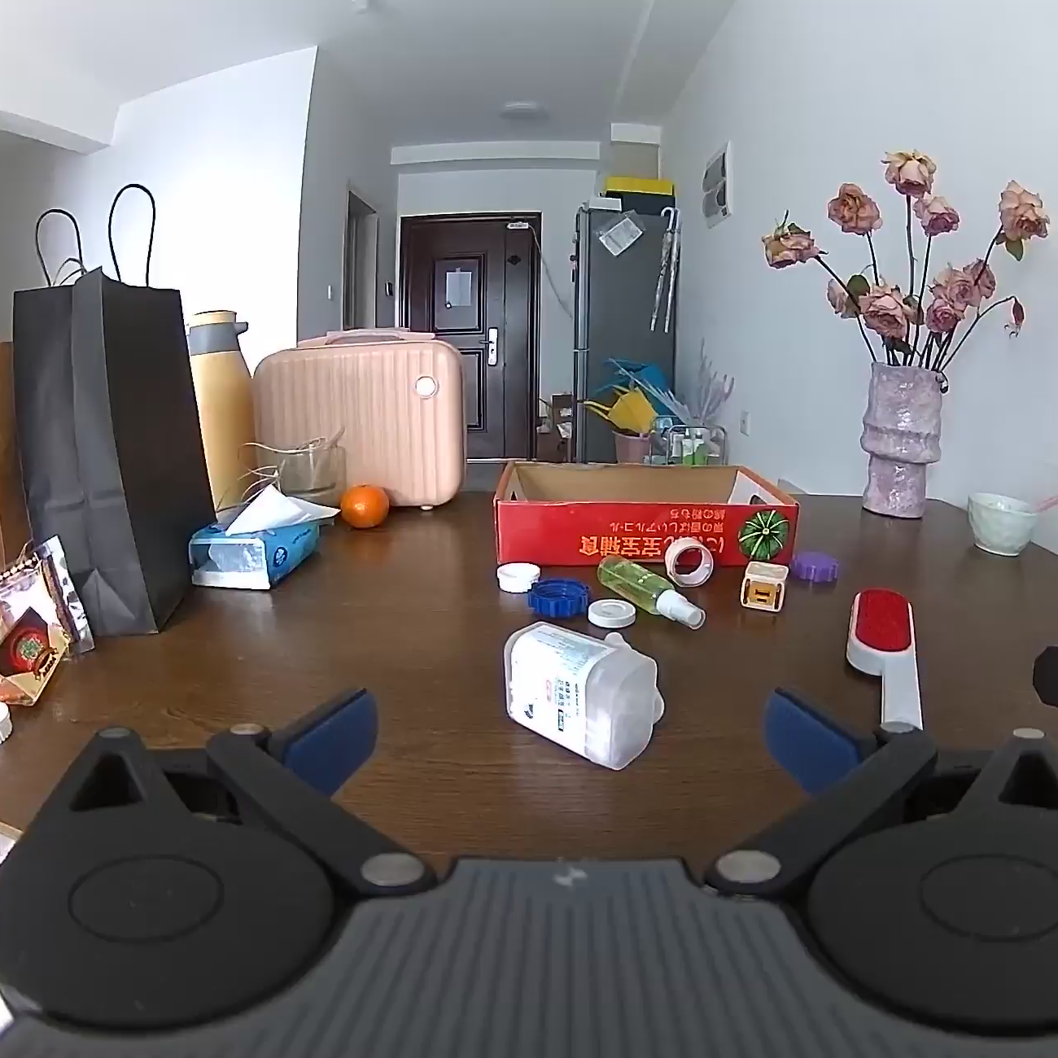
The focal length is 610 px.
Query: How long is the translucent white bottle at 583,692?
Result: It's 97 millimeters long.
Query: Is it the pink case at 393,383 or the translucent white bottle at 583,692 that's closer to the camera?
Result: The translucent white bottle is in front.
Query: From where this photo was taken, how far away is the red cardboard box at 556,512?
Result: Maybe 623 millimeters.
